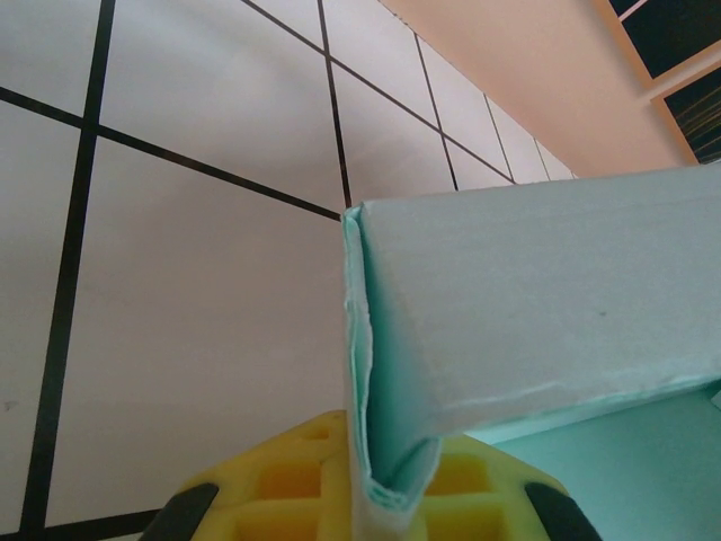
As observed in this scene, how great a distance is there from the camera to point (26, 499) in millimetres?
84

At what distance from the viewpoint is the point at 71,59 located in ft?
0.415

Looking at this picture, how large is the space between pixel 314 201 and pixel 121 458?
0.112 m

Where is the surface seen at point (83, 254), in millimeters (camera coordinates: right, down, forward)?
(-67, -5, 109)

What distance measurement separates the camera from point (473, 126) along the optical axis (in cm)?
34.7

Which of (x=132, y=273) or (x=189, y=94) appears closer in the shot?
(x=132, y=273)

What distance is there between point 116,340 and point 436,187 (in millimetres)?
196

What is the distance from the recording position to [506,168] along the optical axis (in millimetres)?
365

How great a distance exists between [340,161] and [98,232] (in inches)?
4.46

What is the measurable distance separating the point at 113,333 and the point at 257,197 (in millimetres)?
69

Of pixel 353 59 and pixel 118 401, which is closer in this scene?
pixel 118 401

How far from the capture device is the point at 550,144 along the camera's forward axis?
1.700 feet

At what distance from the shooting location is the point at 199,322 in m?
0.123

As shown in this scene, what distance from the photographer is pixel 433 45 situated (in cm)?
35.5

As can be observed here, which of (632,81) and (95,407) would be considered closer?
(95,407)

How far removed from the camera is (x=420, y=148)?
0.265 m

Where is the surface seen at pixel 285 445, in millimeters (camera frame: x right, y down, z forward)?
(-12, 29, 76)

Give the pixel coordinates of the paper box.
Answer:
[541, 293]
